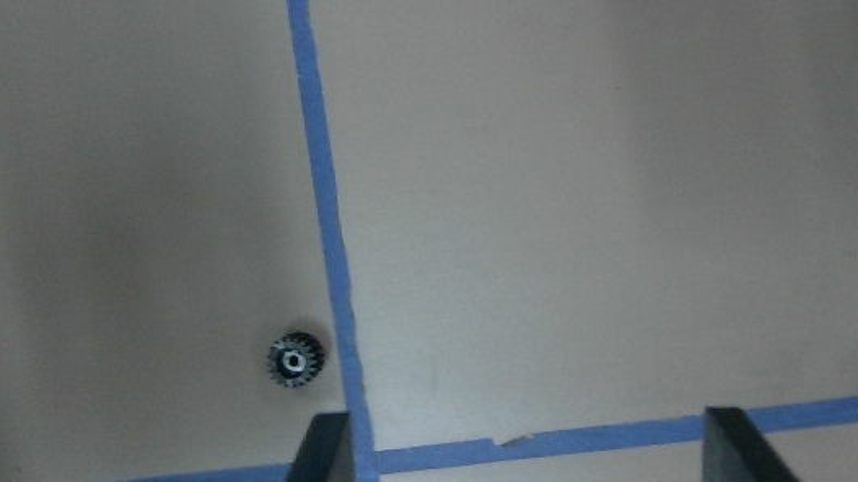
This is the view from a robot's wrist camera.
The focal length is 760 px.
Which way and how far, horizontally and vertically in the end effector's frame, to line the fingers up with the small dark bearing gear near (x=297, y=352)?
Left: 0.084 metres, then down: 0.035 metres.
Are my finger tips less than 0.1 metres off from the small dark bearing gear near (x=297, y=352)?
No.
